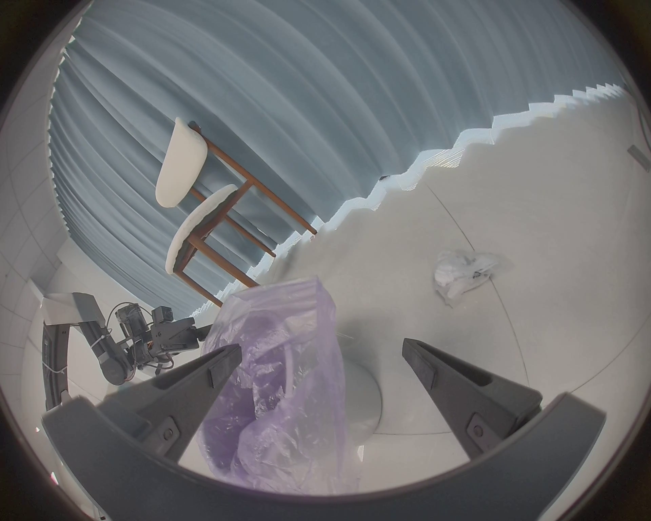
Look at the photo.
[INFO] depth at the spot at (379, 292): 16.5 inches
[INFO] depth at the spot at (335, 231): 29.4 inches
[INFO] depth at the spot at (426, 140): 20.6 inches
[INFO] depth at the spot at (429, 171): 21.6 inches
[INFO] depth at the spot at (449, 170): 18.8 inches
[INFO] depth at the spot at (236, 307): 8.3 inches
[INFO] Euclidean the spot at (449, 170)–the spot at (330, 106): 18.6 inches
